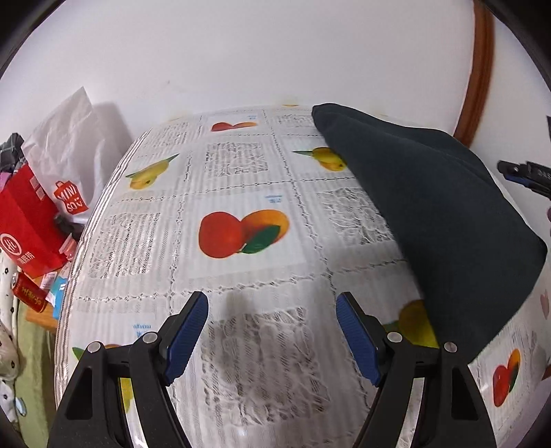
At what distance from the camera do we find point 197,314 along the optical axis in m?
0.10

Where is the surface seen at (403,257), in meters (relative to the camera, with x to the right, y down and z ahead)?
(0.125, 0.018, 0.173)

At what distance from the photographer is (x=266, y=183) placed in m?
0.23

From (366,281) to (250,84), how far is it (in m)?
0.43

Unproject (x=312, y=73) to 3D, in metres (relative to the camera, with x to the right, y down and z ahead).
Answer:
(0.086, -0.357, 0.350)

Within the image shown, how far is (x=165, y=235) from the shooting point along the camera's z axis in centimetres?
18.7

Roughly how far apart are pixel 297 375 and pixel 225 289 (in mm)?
83

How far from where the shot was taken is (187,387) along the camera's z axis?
0.353ft

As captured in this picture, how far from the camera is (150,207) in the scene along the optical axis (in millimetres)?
207

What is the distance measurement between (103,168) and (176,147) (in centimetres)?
22.4

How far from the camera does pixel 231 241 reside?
7.29 inches

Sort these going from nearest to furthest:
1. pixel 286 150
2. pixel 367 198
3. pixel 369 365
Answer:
pixel 369 365, pixel 367 198, pixel 286 150

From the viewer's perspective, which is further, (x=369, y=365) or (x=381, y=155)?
(x=381, y=155)

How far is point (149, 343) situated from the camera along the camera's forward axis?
6.5 cm

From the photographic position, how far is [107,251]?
0.17 metres

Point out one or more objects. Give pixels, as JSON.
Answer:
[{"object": "red bags", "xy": [31, 220]}]

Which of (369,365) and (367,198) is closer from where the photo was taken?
(369,365)

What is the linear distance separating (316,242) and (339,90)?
16.31 inches
